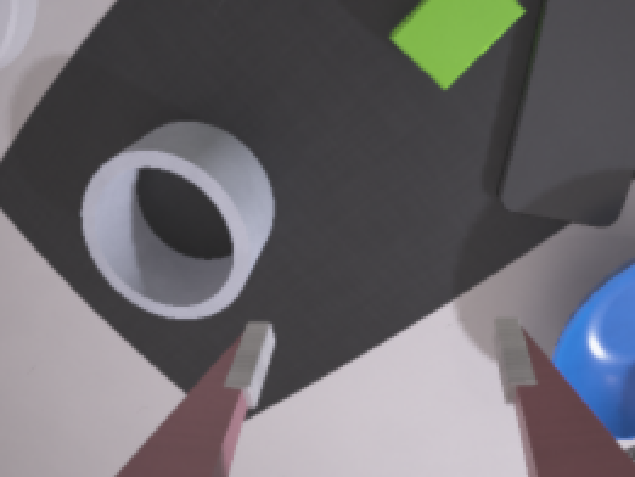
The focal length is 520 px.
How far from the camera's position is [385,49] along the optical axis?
23.5 cm

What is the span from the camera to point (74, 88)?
0.271m

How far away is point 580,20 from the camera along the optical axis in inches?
8.03

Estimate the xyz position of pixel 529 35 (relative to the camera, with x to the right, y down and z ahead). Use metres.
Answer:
(0.098, -0.096, 0.219)

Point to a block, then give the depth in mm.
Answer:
[456, 23], 201 mm

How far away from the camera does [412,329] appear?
309mm

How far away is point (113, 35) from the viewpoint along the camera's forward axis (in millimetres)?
253

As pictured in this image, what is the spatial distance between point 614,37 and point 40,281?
0.388 meters

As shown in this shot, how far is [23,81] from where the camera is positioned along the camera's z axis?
27.4cm

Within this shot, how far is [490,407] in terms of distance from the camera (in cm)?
33.2

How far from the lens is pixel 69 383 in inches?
15.42

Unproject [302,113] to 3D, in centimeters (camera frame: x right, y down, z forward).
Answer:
(-0.8, -6.2, 25.7)
